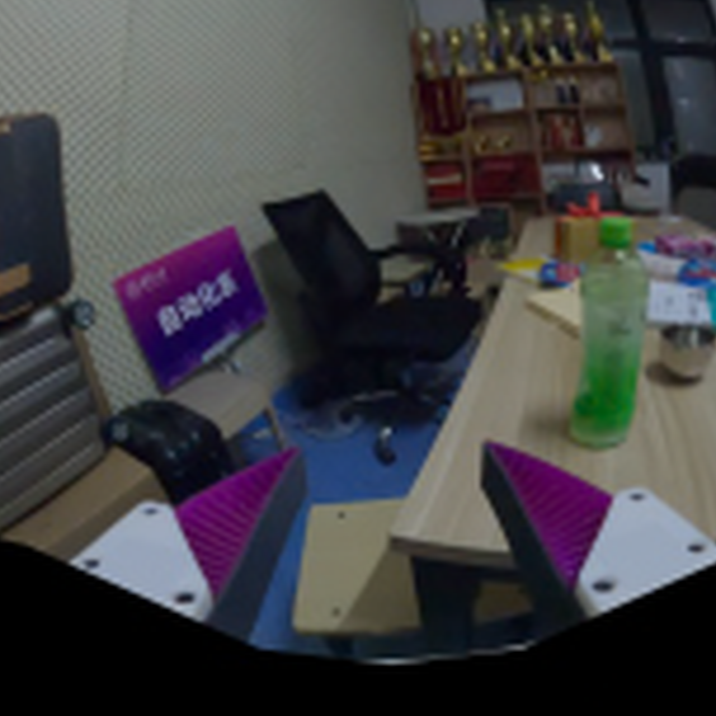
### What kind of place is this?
An office or workroom

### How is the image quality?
Dim and slightly blurry

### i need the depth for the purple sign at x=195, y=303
The scene depth at the purple sign at x=195, y=303 is 1.38 m.

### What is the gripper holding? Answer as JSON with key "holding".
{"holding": null}

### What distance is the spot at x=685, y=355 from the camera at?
Seen from the camera, the spot at x=685, y=355 lies at a depth of 0.37 m.

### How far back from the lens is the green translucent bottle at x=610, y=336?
The distance from the camera to the green translucent bottle at x=610, y=336 comes out to 0.30 m.

